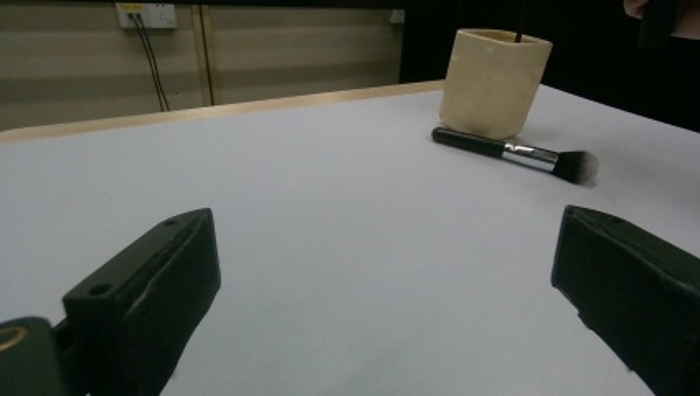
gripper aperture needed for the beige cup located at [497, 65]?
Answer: About 3.8 inches.
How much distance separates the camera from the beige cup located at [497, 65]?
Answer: It's roughly 14.1 inches from the lens.
